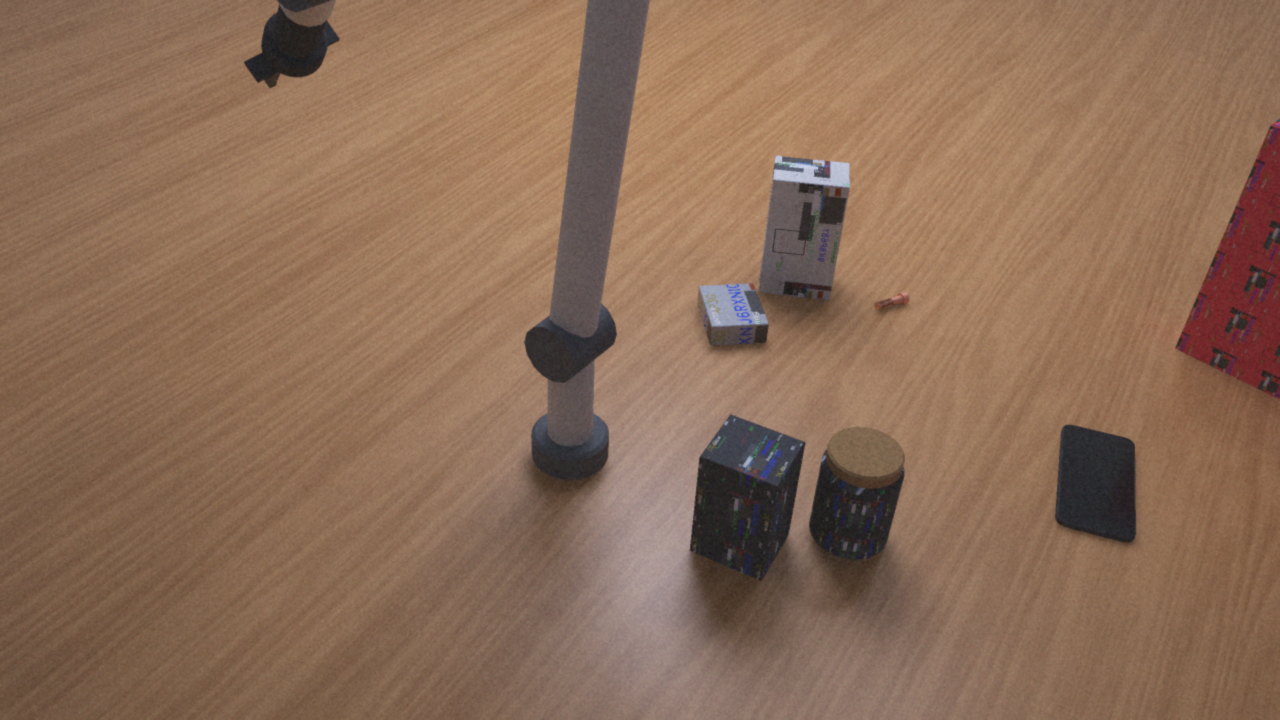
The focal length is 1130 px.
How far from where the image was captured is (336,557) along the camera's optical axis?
106.3cm

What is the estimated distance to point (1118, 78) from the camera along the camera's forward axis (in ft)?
6.579

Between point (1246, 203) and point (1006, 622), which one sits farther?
point (1246, 203)

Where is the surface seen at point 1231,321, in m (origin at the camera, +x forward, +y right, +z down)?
(1.313, 0.688, -0.045)

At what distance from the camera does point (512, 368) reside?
1.294m

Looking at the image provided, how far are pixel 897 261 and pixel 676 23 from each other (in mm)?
834

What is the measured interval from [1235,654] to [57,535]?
1096mm

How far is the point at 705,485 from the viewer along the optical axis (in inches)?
40.43

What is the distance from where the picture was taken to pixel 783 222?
53.81 inches

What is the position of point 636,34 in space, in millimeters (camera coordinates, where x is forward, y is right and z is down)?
(857, -3, -247)

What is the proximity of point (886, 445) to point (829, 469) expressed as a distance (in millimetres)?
59

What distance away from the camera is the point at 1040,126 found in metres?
1.842

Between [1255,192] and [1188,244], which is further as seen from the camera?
[1188,244]

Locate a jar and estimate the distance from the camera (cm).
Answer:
[857,492], 102.9 cm

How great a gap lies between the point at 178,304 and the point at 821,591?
2.750ft

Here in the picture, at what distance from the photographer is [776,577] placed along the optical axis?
106.7 cm

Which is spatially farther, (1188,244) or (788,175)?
(1188,244)

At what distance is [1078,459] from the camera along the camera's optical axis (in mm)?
1203
